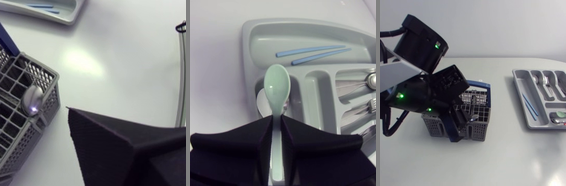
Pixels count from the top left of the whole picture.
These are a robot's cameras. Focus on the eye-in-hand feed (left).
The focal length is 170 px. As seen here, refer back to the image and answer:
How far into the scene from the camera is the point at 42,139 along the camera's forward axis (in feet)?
0.929

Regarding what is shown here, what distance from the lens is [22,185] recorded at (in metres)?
0.248

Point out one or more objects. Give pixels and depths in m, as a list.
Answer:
- metal spoon (32, 98): 0.168 m

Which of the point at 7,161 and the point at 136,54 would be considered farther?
the point at 136,54

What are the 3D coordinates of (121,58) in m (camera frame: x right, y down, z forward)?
(0.065, -0.072, 0.361)

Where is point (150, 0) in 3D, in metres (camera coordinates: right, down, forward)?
(0.202, -0.268, 0.453)

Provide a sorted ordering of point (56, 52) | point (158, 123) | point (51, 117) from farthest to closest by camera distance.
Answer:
1. point (56, 52)
2. point (158, 123)
3. point (51, 117)

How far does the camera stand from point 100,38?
1.223 ft

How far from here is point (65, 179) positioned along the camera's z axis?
26.5 centimetres

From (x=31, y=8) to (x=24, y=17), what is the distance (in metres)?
0.057

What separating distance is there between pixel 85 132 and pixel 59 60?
280 mm

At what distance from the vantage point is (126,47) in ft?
1.222

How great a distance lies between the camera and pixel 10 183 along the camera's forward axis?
9.66 inches

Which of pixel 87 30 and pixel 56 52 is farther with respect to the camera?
pixel 87 30

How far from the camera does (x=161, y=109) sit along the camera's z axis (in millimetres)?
331

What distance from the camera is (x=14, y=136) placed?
171 mm

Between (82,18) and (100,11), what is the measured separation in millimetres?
58

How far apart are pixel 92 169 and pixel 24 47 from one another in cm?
33.4
